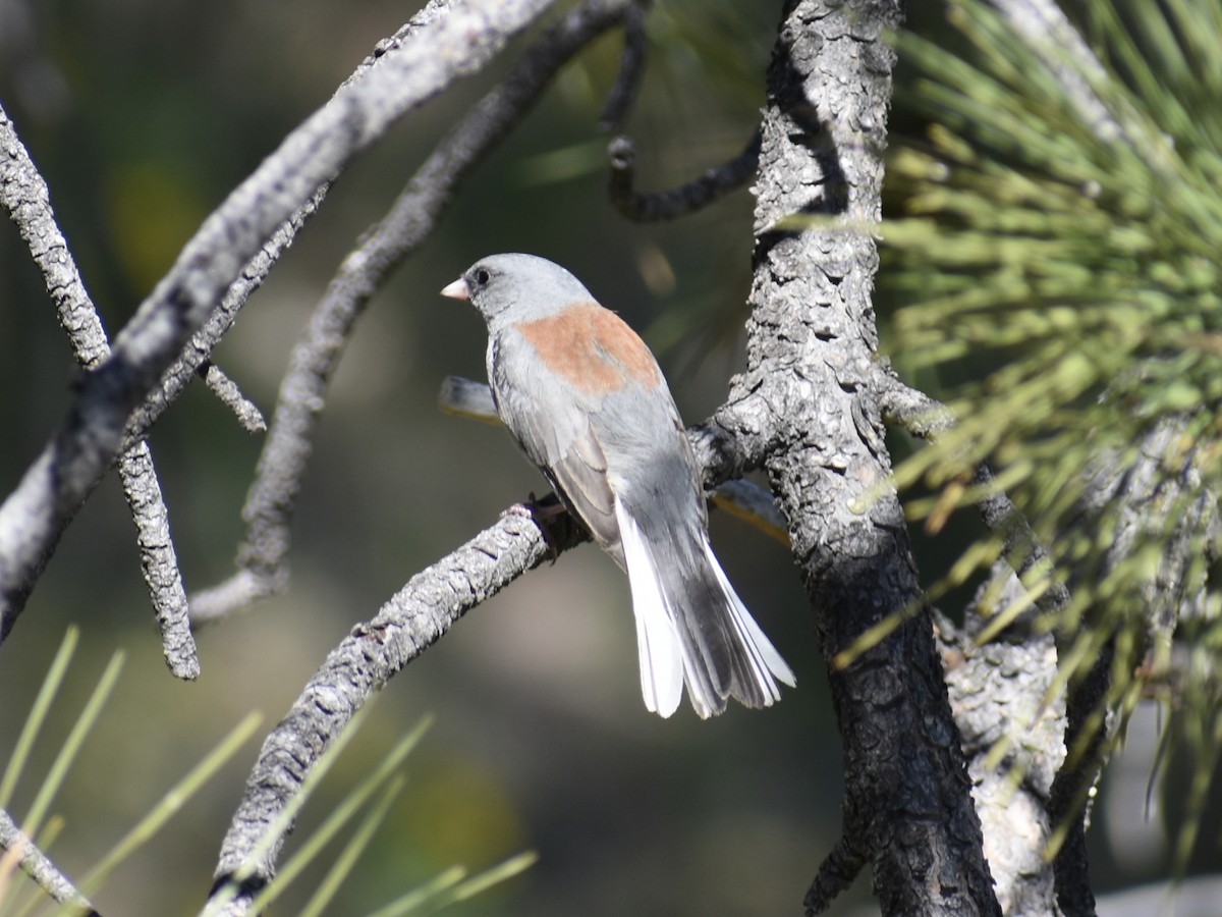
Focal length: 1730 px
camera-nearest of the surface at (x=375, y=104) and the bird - the surface at (x=375, y=104)
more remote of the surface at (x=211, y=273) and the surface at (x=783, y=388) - the surface at (x=783, y=388)
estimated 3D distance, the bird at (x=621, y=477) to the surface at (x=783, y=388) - 3.7in
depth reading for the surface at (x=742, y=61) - 18.4in
